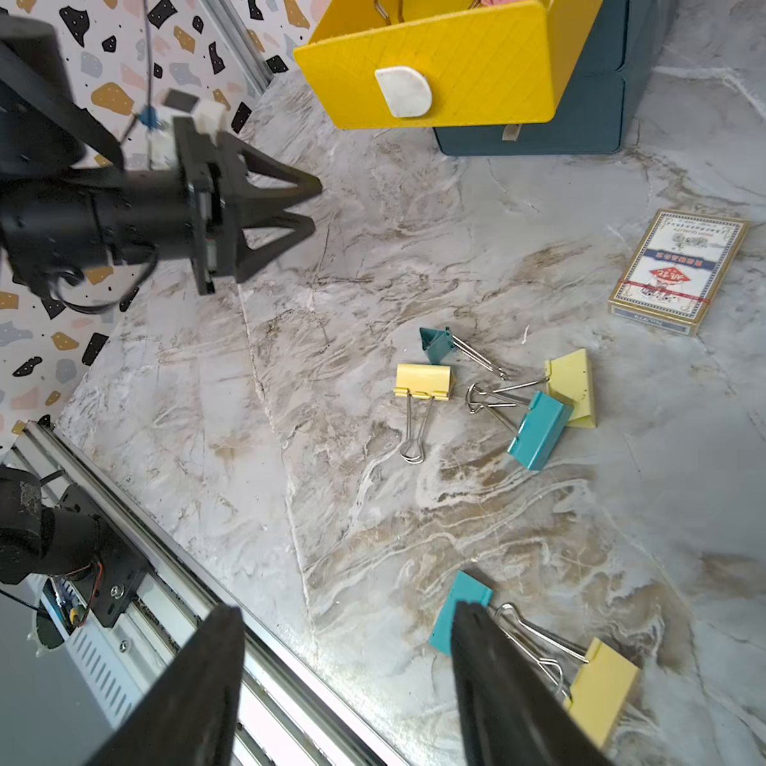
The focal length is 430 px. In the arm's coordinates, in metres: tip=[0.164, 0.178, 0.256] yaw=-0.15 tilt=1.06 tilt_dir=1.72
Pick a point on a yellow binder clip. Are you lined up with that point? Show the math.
Yellow binder clip: pixel (424, 381)
Going straight down, the gripper lands at: (525, 642)
Error right in the image ≈ -0.047 m
Error up in the image ≈ 0.187 m
Image right, in the arm's axes = (cos(yaw), sin(yaw)) = (cos(-0.15), sin(-0.15)) = (0.989, -0.149)
Image up, in the arm's axes = (-sin(yaw), cos(yaw)) = (0.149, 0.989)
Move = error right * image right + error up * image up = -0.047 * (0.989, -0.149) + 0.187 * (0.149, 0.989) = (-0.019, 0.192) m
Goal = tip + move = (0.164, 0.178) + (-0.019, 0.192) = (0.145, 0.370) m
Distance to move = sqrt((-0.019)^2 + 0.192^2) = 0.193 m
Lined up (within 0.02 m)? 0.193 >= 0.02, so no
